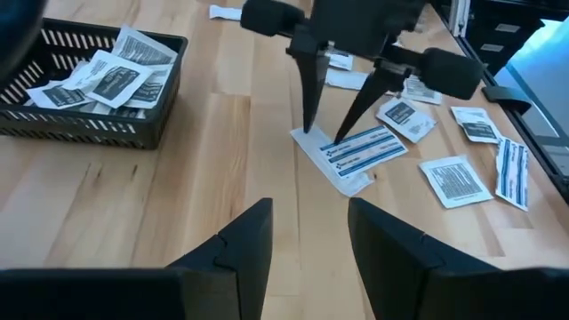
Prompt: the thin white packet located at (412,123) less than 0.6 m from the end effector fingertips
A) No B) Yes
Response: B) Yes

